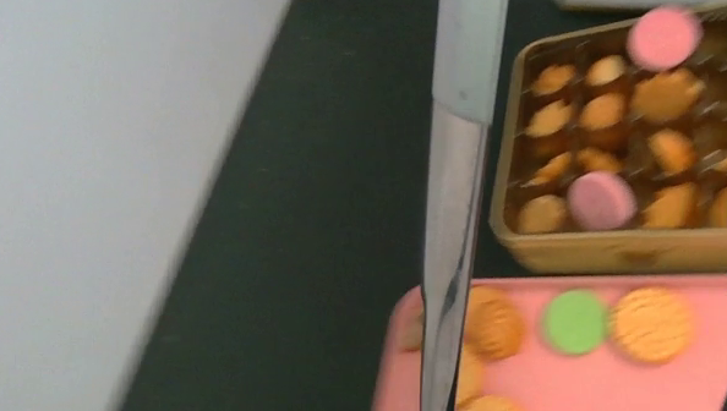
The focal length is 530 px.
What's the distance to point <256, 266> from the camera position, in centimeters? ~56.9 centimeters.
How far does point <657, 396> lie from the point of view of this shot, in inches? ~11.8 inches.
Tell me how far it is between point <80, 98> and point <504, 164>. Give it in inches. ~18.3 inches.
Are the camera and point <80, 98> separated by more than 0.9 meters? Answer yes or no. No.
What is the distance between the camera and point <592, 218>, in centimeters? ~33.7 centimeters.
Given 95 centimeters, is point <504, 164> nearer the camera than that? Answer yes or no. Yes.
